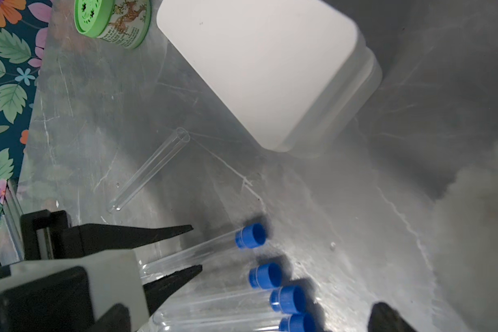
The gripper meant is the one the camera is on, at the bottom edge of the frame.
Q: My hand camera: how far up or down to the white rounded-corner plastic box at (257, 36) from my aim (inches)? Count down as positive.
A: -3.1
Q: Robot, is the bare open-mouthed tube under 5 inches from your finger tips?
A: no
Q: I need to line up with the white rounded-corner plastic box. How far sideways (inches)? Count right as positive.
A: 0.3
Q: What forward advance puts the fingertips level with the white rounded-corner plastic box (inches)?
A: 3.6
